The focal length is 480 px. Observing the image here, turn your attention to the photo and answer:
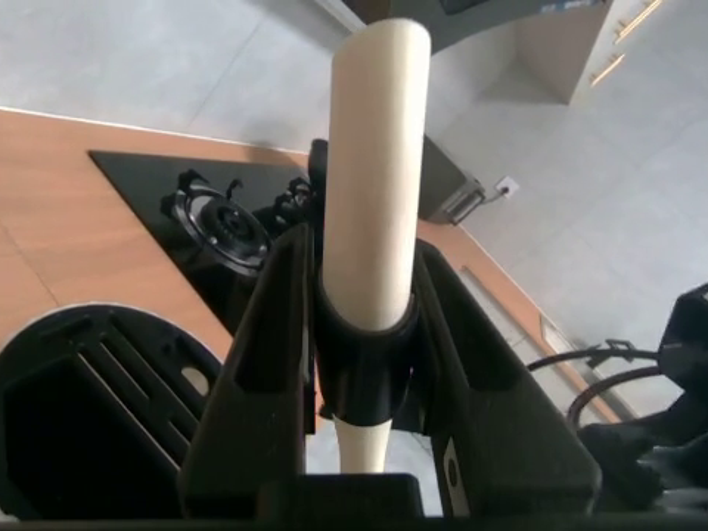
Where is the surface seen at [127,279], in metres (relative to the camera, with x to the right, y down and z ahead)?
(-0.287, 0.018, 0.585)

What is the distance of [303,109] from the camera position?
48.01 inches

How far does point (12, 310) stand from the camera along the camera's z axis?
43.5 cm

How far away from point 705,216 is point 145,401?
1.996 metres

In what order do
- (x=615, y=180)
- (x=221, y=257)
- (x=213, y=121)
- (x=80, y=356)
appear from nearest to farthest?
(x=80, y=356) < (x=221, y=257) < (x=213, y=121) < (x=615, y=180)

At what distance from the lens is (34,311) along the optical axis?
45.3 cm

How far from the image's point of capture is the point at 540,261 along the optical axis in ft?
6.276

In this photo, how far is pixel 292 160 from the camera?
1324 millimetres

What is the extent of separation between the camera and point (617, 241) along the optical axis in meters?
1.820

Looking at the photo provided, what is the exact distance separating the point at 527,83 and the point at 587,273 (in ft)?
2.507

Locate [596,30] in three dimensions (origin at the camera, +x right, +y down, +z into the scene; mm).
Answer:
(550, -534, 1109)

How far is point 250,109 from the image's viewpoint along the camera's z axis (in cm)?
107.5

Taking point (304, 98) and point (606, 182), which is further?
point (606, 182)

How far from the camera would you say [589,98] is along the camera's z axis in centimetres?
179.0

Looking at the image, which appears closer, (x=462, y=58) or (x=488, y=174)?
(x=462, y=58)

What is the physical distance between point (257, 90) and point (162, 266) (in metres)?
0.543

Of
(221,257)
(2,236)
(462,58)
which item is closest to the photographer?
(2,236)

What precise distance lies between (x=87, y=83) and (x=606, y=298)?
1802mm

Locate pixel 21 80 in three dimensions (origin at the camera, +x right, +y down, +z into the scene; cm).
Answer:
(-46.8, -26.1, 63.5)

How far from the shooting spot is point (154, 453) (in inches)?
8.59

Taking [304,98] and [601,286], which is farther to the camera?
[601,286]

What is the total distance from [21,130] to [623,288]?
188.7cm

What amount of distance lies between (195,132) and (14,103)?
15.71 inches
